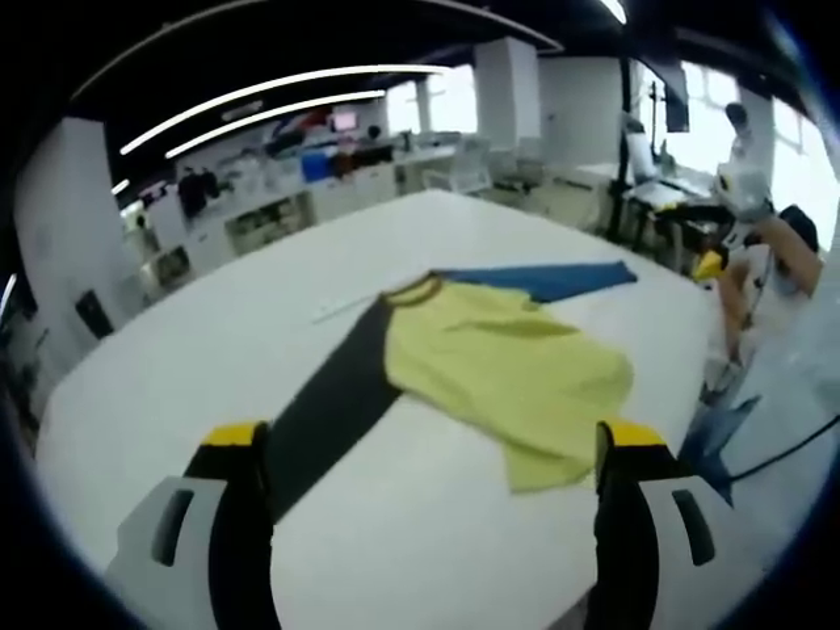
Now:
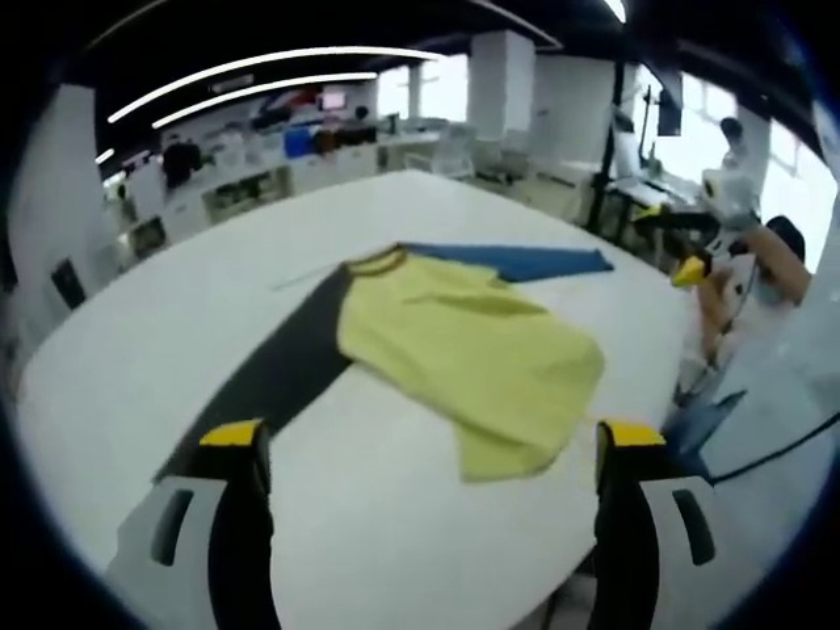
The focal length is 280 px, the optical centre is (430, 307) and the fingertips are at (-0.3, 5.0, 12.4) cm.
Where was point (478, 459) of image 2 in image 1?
[524, 473]
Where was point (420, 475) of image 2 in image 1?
[472, 492]
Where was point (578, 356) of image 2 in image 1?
[609, 372]
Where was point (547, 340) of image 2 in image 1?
[580, 358]
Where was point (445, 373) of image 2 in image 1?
[489, 397]
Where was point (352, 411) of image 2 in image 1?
[406, 438]
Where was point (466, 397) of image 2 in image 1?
[510, 418]
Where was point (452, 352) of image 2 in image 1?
[494, 377]
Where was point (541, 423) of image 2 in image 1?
[578, 437]
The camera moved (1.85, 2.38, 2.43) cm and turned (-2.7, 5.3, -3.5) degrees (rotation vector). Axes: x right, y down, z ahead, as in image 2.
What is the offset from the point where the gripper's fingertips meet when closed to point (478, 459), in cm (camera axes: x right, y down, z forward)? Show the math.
In image 1: (524, 473)
Lens distortion: too large to triangulate
Depth by eye ≈ 23.1 cm
Right of the camera ≈ 4.5 cm
Down from the camera ≈ 14.2 cm
From the fingertips = (right, down, depth) − fingertips = (4.5, 14.2, 23.1) − (-0.3, 5.0, 12.4) = (4.8, 9.2, 10.7) cm
Would closing now pinch that exact spot? no
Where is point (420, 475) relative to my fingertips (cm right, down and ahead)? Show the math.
In image 1: (472, 492)
Lens distortion: too large to triangulate
Depth by eye ≈ 22.1 cm
Right of the camera ≈ -0.9 cm
Down from the camera ≈ 15.3 cm
From the fingertips = (right, down, depth) − fingertips = (-0.9, 15.3, 22.1) − (-0.3, 5.0, 12.4) = (-0.6, 10.3, 9.7) cm
Would closing now pinch that exact spot? no
